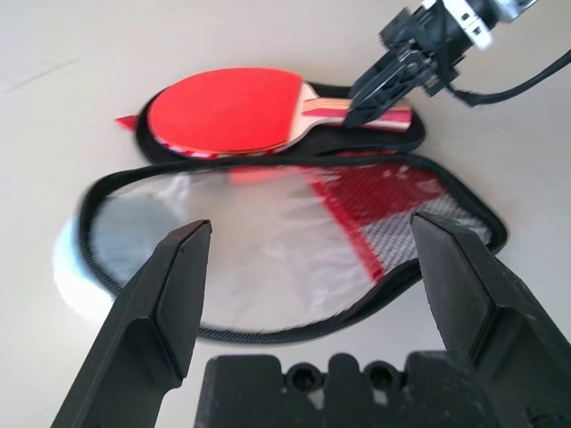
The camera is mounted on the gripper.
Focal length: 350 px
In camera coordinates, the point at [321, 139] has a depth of 31.8 centimeters.
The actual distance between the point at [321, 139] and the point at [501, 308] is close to 26.2 centimeters.
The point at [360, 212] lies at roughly 25.7 centimeters from the camera.
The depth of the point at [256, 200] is 27.5 centimeters.
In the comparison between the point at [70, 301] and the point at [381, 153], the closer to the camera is the point at [70, 301].
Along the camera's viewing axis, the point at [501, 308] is 7.1 centimeters out.
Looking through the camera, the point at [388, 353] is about 20.0 centimeters away.
